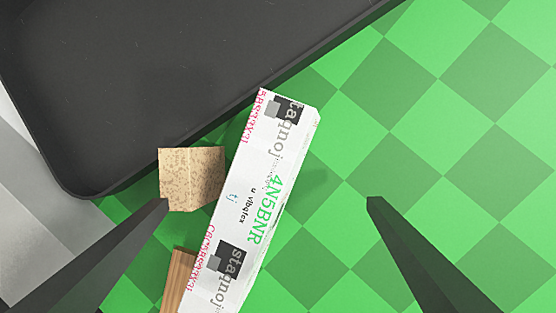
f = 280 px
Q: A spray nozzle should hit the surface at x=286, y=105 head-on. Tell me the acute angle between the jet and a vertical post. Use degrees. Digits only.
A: 0
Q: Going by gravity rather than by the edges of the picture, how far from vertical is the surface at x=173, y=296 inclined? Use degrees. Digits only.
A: 90
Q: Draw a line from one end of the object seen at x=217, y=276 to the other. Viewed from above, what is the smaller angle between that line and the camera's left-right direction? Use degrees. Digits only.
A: 68
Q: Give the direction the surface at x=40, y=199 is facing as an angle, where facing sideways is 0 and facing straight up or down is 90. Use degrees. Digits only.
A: 0
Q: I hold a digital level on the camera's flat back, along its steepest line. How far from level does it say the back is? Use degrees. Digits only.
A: 11
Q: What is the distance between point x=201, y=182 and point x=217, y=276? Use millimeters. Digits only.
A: 58
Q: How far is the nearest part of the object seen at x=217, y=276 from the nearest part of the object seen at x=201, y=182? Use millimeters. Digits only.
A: 15
